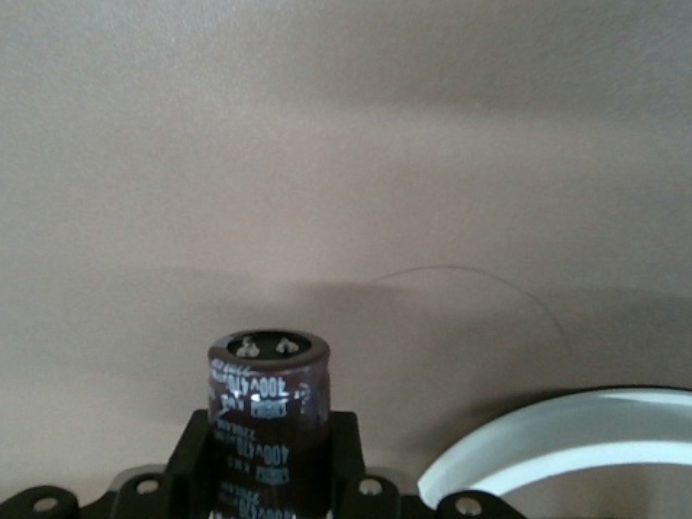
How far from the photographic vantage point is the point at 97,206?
0.18 m

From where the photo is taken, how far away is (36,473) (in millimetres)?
226

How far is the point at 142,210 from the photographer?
0.18 metres

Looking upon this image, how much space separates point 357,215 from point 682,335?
104mm

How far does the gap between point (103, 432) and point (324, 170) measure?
137 millimetres

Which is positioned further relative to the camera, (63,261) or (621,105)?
(63,261)

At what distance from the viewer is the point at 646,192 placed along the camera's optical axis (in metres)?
0.16

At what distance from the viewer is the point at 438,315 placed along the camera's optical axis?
0.590 ft

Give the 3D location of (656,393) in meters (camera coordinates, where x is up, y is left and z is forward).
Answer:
(-0.041, -0.095, 0.179)

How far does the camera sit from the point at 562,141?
15.6 centimetres

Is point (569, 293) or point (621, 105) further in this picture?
point (569, 293)

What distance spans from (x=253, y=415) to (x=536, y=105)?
109 mm

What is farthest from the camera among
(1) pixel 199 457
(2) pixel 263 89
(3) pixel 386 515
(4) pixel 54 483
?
(4) pixel 54 483

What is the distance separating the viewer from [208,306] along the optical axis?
0.19 metres

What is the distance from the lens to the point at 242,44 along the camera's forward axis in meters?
0.15

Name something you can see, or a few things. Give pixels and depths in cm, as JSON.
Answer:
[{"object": "dark brown capacitor", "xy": [264, 395], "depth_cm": 13.3}]

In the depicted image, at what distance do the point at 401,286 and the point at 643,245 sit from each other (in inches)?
2.74

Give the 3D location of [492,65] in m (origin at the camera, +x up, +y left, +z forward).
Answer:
(0.051, -0.039, 0.151)
